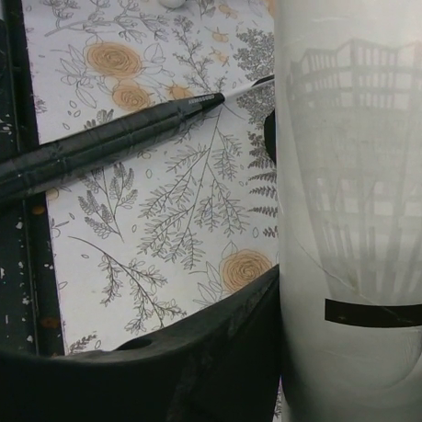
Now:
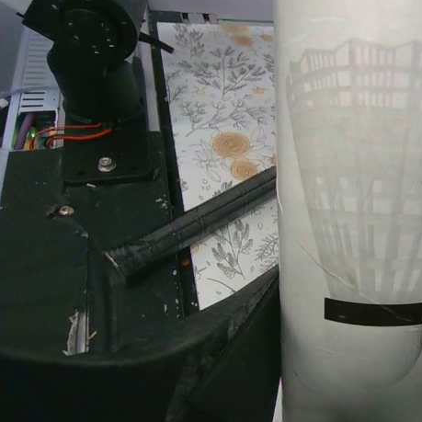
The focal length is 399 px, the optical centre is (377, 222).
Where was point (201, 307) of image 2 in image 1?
[61, 274]
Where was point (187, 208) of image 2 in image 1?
[43, 139]
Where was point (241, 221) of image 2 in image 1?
[123, 164]
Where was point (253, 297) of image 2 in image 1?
on the gripper
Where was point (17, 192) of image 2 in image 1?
out of view
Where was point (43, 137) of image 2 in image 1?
out of view
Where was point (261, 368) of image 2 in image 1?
on the gripper
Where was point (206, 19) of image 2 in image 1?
out of view
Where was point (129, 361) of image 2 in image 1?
on the gripper
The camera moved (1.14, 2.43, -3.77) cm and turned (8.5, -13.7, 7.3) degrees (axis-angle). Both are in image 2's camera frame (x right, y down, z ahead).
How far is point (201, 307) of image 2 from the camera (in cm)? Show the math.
Match in image 1: (61, 274)
Lens distortion: too large to triangulate
Depth by eye ≈ 30.8 cm
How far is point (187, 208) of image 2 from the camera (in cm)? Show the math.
Match in image 1: (43, 139)
Lens distortion: too large to triangulate
Depth by eye ≈ 36.2 cm
